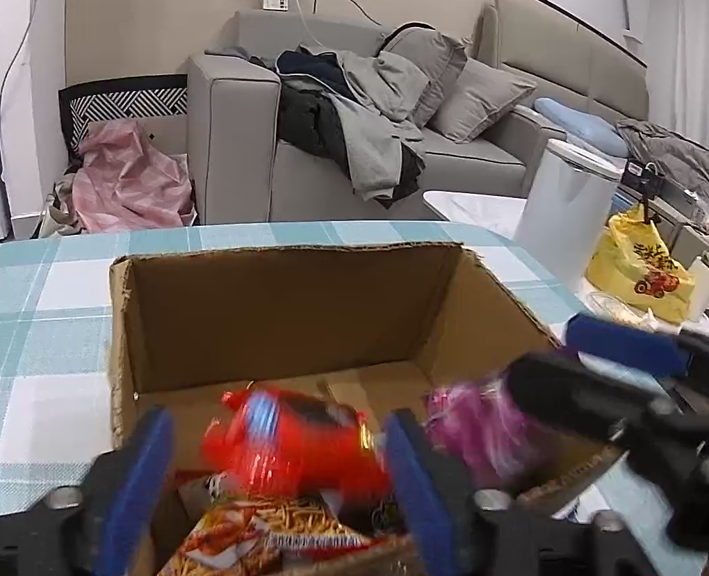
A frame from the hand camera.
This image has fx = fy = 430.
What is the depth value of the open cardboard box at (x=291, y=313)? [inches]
About 11 in.
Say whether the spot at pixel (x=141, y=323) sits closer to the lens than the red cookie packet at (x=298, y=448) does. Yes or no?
No.
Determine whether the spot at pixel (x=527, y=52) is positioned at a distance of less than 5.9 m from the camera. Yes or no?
Yes.
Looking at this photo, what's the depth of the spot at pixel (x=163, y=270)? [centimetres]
About 23 cm.
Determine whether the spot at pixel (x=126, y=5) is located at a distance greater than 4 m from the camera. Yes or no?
No.
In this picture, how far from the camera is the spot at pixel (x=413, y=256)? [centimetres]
About 30 cm.
